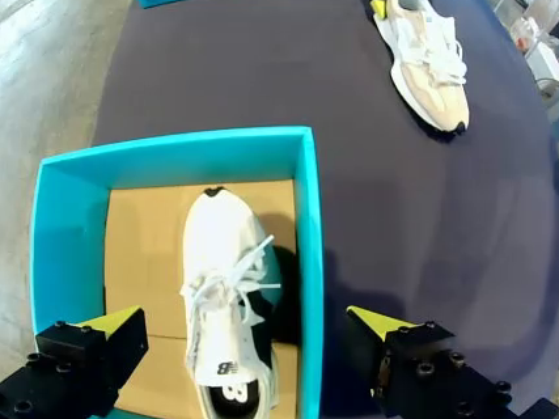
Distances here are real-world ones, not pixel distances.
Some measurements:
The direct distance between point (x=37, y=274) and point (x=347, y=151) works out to 422 mm.
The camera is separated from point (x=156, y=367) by 319 mm.
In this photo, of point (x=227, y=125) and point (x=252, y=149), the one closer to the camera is point (x=252, y=149).
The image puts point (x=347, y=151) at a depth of 374 mm.
